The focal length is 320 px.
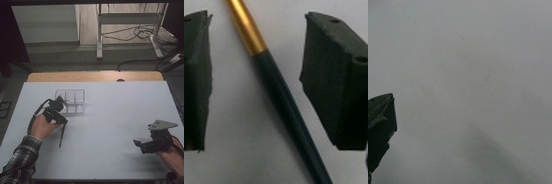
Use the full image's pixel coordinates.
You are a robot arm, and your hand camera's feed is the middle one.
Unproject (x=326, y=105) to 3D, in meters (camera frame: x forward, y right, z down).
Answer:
(0.095, 0.014, 0.004)

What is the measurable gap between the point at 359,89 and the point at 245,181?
2.86 inches

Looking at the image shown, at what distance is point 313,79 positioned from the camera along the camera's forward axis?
105mm

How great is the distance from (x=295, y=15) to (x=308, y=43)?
0.025m

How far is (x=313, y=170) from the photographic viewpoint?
0.454 feet

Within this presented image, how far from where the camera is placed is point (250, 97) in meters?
0.129

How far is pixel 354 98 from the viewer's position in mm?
84

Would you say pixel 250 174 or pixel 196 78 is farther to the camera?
pixel 250 174

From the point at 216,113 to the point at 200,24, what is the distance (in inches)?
1.65

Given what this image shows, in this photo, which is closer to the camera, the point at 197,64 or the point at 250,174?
the point at 197,64

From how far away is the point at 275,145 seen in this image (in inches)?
5.31

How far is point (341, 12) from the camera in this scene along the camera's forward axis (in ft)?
0.433

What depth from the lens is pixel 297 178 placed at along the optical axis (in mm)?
139

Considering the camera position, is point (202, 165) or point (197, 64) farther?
point (202, 165)

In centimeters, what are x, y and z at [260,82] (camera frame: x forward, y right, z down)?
(12.9, -0.7, -0.4)

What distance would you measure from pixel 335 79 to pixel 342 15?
0.052m

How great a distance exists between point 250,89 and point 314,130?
33 mm

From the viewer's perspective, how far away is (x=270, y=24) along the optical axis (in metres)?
0.126

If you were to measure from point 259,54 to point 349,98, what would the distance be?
0.049 meters

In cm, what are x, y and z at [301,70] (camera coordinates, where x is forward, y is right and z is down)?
(12.6, 1.0, -0.8)

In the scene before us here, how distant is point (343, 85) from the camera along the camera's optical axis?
8.4cm
